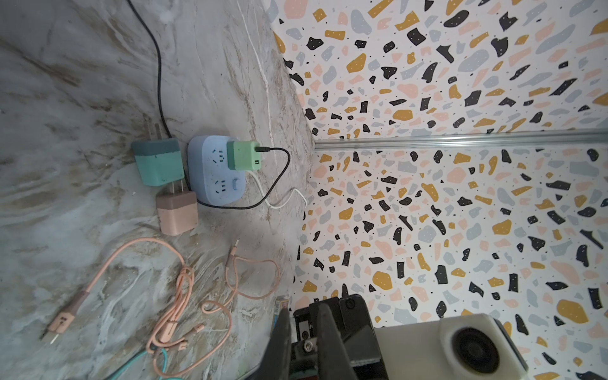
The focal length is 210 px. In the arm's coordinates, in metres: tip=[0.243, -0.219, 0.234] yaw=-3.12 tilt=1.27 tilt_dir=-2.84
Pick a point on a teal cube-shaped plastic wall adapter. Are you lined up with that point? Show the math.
Teal cube-shaped plastic wall adapter: at (157, 153)
Where the gripper would land if lowered straight down: (25, 251)
Offset right in the picture ≈ 0.094 m
Offset up in the picture ≈ 0.067 m
Picture right, in the arm's axes = (cos(yaw), sin(yaw)) = (cos(-3.12), sin(-3.12)) = (-1.000, -0.022)
Picture up, in the arm's axes = (-sin(yaw), cos(yaw)) = (0.022, -1.000)
Move = offset right · picture right + offset up · picture up = 0.094 · (-1.000, -0.022) + 0.067 · (0.022, -1.000) = (-0.093, -0.069) m
New position = tip + move = (0.243, -0.219) + (-0.093, -0.069) = (0.150, -0.288) m
Distance to move = √((-0.093)² + (-0.069)²) = 0.116 m
Lined up (within 0.02 m)? 0.116 ≥ 0.02, so no
